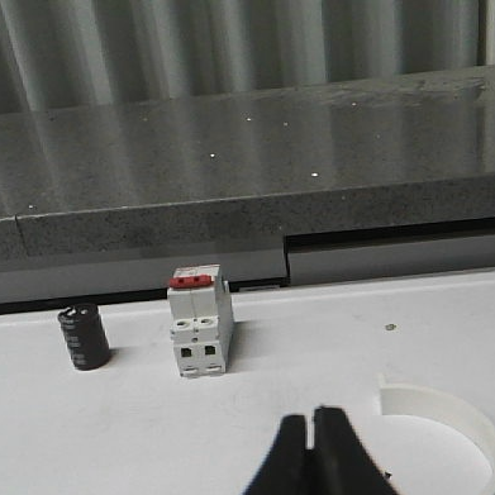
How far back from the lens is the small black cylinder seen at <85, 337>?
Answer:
48.2 cm
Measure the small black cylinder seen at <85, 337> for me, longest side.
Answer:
5.2 cm
